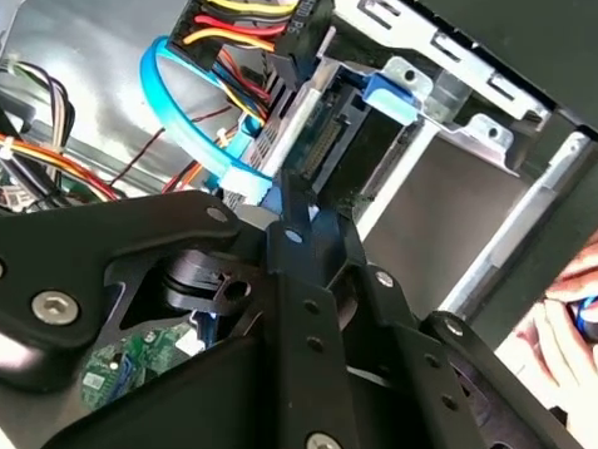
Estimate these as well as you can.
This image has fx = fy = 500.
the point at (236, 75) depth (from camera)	19.7 cm
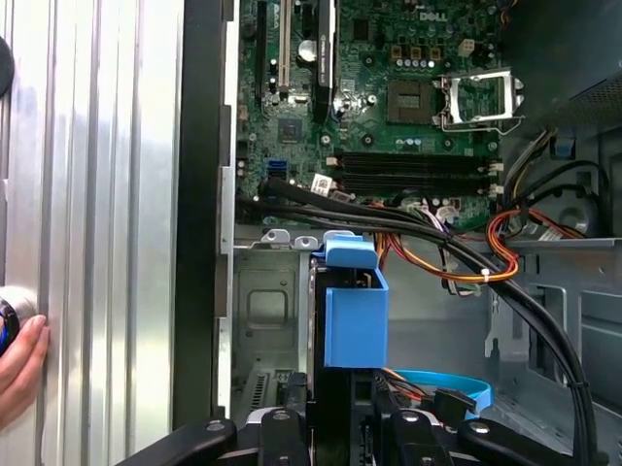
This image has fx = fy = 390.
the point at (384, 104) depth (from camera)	35.9 cm
